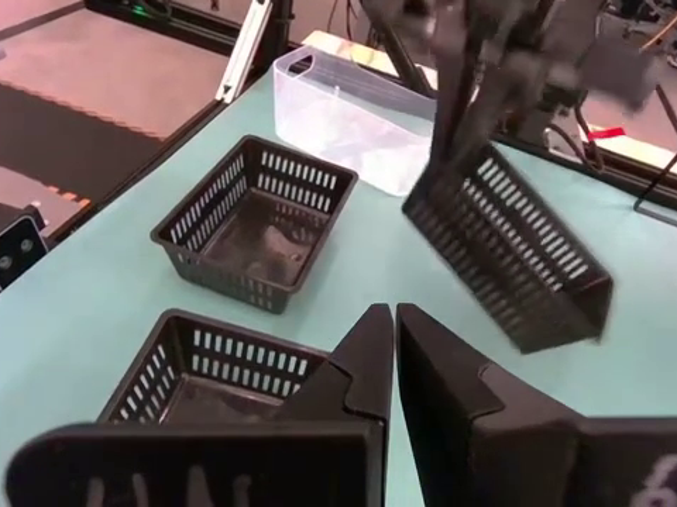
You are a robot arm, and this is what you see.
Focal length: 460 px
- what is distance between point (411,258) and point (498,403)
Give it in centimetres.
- Estimated: 37.5cm.
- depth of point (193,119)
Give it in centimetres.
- About 51.6cm from the camera.
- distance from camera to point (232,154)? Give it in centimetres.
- About 40.5cm from the camera.
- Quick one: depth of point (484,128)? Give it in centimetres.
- I'd estimate 27.1cm.
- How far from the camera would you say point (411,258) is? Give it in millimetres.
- 432mm, roughly.
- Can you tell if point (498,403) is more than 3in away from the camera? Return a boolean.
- false
